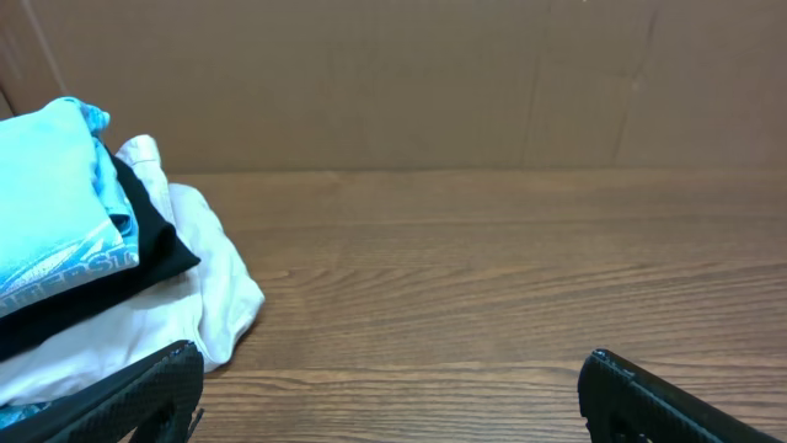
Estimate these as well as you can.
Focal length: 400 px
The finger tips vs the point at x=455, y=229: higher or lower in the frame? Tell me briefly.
In the frame, the finger tips appear lower than the point at x=455, y=229.
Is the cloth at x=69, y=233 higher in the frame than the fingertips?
Yes.
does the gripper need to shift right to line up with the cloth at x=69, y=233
no
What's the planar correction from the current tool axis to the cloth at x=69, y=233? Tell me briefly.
Shift 18 centimeters left and 3 centimeters down.
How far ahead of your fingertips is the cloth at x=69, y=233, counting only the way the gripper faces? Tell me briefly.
It's 12 centimeters.
